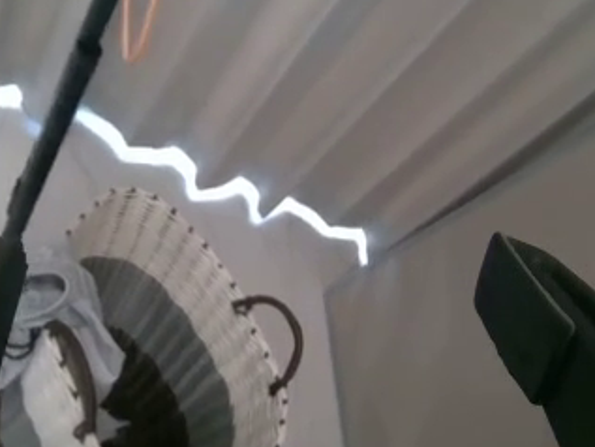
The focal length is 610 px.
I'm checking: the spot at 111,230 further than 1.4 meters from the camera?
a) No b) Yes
a)

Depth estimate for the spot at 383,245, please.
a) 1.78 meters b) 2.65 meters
a)

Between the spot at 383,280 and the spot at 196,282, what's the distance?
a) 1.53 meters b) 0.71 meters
b)

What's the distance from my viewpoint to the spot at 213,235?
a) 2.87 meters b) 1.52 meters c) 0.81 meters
b)

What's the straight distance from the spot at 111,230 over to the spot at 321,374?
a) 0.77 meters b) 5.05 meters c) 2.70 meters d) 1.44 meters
a)

